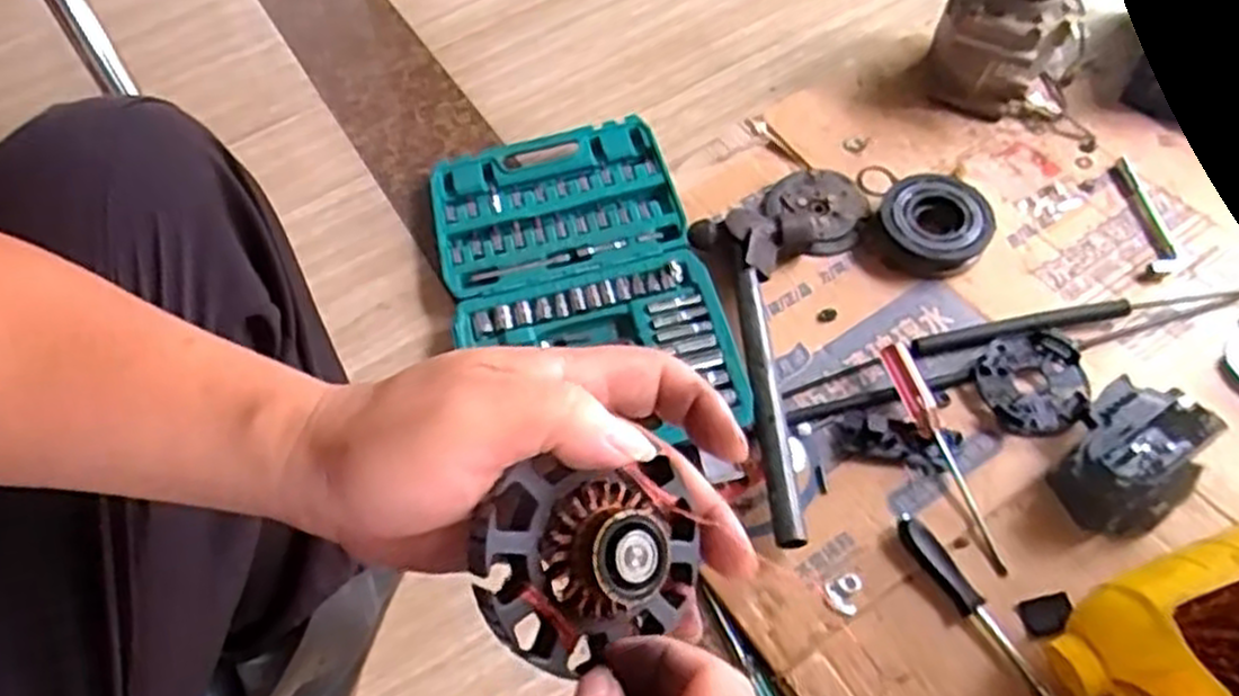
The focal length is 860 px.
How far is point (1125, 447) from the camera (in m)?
0.66
